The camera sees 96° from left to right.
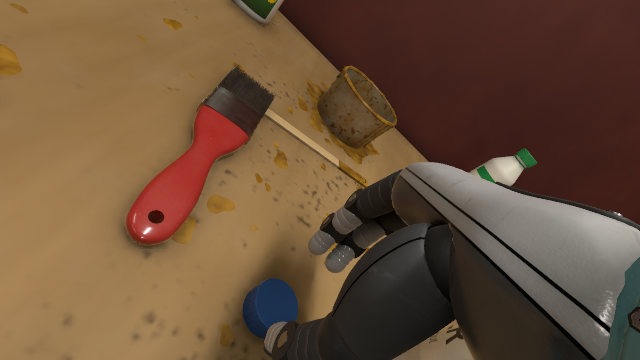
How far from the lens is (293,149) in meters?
0.328

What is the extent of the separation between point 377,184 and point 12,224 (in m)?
0.175

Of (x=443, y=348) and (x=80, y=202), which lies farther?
(x=443, y=348)

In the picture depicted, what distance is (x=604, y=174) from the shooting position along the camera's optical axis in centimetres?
64.2

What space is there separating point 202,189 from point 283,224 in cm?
7.8

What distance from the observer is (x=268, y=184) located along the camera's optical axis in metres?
0.267

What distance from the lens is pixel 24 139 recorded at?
156mm

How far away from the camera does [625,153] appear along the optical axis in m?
0.608

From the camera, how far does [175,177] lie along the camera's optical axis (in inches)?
7.42

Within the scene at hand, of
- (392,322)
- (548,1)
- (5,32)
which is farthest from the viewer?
(548,1)

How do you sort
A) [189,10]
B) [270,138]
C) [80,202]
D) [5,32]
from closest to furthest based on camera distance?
[80,202] → [5,32] → [270,138] → [189,10]

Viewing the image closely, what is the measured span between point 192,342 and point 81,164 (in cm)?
12.0

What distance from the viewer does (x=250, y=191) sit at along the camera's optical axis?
0.811 ft

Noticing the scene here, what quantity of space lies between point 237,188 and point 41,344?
14.2cm

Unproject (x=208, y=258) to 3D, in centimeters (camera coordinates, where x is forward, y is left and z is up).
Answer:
(18.9, 7.3, -5.1)

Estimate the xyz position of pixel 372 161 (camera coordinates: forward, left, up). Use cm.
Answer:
(46.3, -8.4, 3.0)

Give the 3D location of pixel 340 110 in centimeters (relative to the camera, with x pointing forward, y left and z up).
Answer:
(40.0, -2.8, 9.6)

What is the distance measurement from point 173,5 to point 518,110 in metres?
0.635

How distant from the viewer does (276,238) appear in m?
0.238

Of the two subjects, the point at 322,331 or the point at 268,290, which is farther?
the point at 268,290

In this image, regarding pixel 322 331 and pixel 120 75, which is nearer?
pixel 322 331

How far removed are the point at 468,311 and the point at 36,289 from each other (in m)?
0.171

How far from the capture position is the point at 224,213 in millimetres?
217
